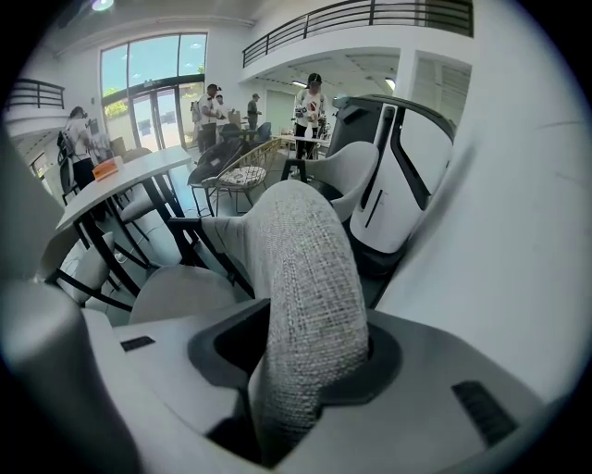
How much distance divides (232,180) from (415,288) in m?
0.991

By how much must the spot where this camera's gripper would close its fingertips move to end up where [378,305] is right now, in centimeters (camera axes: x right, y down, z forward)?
(45.8, 34.8, 55.1)

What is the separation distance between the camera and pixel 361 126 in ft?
1.933

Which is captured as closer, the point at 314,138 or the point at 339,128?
the point at 339,128

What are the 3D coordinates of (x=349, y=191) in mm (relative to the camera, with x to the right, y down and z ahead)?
(244, -197, 616)

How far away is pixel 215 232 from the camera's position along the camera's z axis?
29.9cm

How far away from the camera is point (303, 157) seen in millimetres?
2120

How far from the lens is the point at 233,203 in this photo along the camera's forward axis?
1559 mm

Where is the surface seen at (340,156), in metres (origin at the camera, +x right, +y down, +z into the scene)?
(0.225, -0.391, 0.648)

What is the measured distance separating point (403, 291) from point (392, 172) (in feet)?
1.799

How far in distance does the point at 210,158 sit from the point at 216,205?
543 millimetres

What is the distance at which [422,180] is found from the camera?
518 mm

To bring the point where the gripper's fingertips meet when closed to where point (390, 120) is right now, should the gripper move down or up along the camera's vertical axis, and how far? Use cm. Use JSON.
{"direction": "up", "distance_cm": 58.0}

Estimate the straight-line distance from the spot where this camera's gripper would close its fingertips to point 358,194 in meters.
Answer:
0.453

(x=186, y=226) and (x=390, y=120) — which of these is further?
(x=390, y=120)

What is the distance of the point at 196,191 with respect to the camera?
1713 mm

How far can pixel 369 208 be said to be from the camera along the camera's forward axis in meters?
0.729

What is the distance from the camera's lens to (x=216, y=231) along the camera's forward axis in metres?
0.294

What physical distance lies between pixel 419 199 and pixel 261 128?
3390 mm

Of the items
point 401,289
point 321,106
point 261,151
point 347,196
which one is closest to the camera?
point 347,196

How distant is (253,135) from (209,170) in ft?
7.394

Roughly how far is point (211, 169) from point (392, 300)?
1.577m

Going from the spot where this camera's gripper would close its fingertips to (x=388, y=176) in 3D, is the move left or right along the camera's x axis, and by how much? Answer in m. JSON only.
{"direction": "right", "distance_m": 0.462}

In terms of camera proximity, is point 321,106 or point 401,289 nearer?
point 401,289

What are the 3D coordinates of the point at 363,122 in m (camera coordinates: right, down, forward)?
(0.345, -0.571, 0.569)

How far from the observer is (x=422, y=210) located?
596 millimetres

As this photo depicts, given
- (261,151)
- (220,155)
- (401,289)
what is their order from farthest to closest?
(220,155), (261,151), (401,289)
